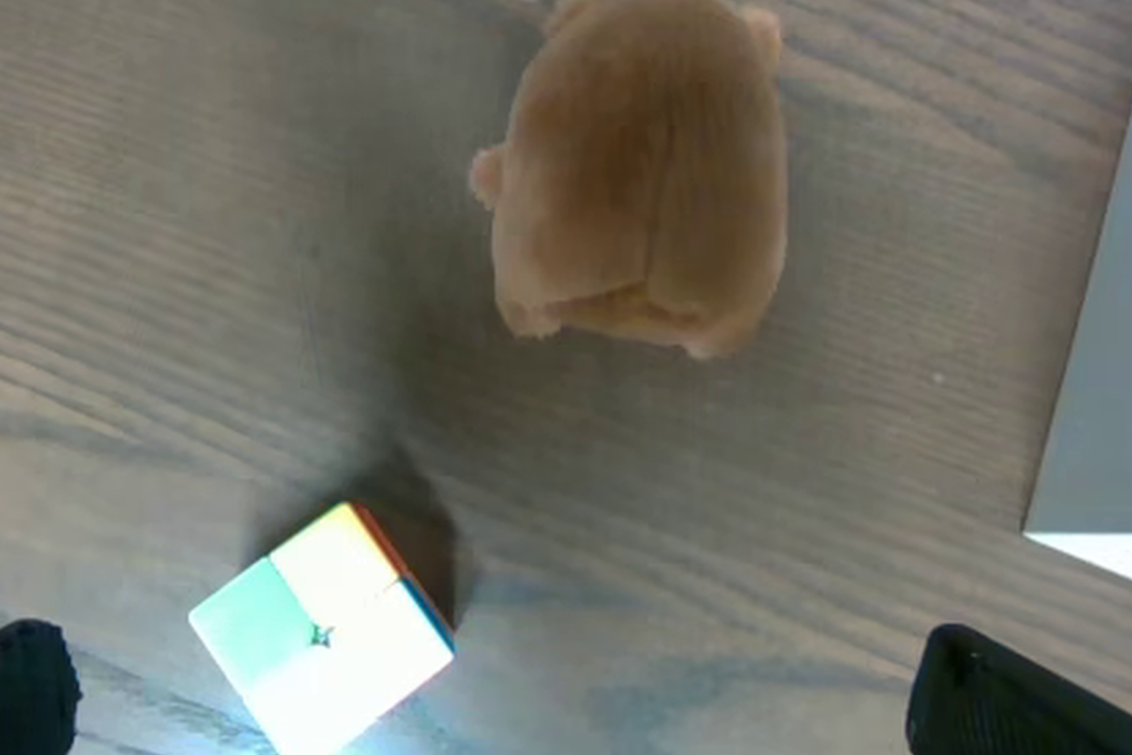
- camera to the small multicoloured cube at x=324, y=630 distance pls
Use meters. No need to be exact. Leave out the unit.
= 0.22
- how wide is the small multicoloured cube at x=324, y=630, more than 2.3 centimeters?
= yes
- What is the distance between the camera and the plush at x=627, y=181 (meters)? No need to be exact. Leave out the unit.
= 0.23
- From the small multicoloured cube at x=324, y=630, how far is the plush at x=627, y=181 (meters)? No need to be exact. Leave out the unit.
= 0.14
